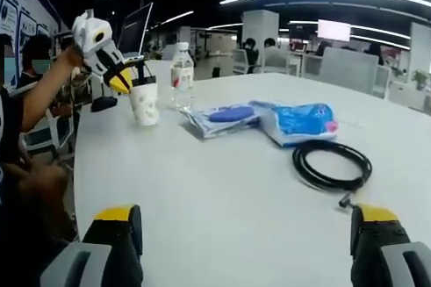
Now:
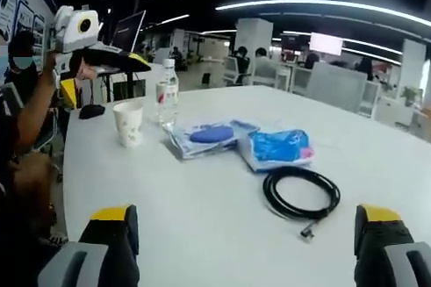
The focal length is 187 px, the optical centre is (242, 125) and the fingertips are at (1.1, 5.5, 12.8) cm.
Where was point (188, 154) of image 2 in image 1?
[209, 132]
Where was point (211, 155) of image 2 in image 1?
[233, 133]
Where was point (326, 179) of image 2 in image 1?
[355, 151]
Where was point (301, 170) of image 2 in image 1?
[328, 143]
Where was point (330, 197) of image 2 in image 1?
[362, 169]
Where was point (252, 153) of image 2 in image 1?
[277, 127]
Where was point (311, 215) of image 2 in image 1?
[345, 186]
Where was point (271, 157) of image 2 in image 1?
[297, 130]
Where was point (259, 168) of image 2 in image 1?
[285, 142]
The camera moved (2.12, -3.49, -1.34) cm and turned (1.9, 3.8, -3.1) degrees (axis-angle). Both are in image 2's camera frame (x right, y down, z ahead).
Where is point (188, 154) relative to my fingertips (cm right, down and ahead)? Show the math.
Match in image 1: (209, 132)
Lens distortion: small
Without the rotation = (209, 132) rotated by (-1.9, -3.8, 3.1) degrees = (195, 136)
Shift in y = 136 - 154 = -18 px
Pixels from centre = 136 - 125 = 11 px
Depth = (focal length * move down - pixels from centre * move ahead) / shift = (187 * (-3.49) - 11 * (-1.34)) / (-18) = (-652.63 - (-14.74)) / (-18) = -637.89 / (-18) = 35.4 cm
Right of the camera ~ -10.6 cm
Down from the camera ~ 5.6 cm
From the fingertips = (right, down, depth) - fingertips = (-10.6, 5.6, 35.4) - (1.1, 5.5, 12.8) = (-11.7, 0.1, 22.6) cm
Is that point where the fingertips would close? no
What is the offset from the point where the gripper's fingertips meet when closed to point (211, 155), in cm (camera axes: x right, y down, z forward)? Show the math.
Match in image 1: (233, 133)
Lens distortion: small
Without the rotation = (233, 133) rotated by (-1.9, -3.8, 3.1) degrees = (220, 138)
Shift in y = 138 - 155 = -17 px
Pixels from centre = 138 - 125 = 13 px
Depth = (focal length * move down - pixels from centre * move ahead) / shift = (187 * (-3.49) - 13 * (-1.34)) / (-17) = (-652.63 - (-17.42)) / (-17) = -635.21 / (-17) = 37.4 cm
Right of the camera = (x - centre x) * depth / focal length = (211 - 242) * 37.4 / 187 = -6.2 cm
Down from the camera = (y - centre y) * depth / focal length = (155 - 125) * 37.4 / 187 = 6.0 cm
From the fingertips = (right, down, depth) - fingertips = (-6.2, 6.0, 37.4) - (1.1, 5.5, 12.8) = (-7.3, 0.5, 24.6) cm
Is that point where the fingertips would close? no
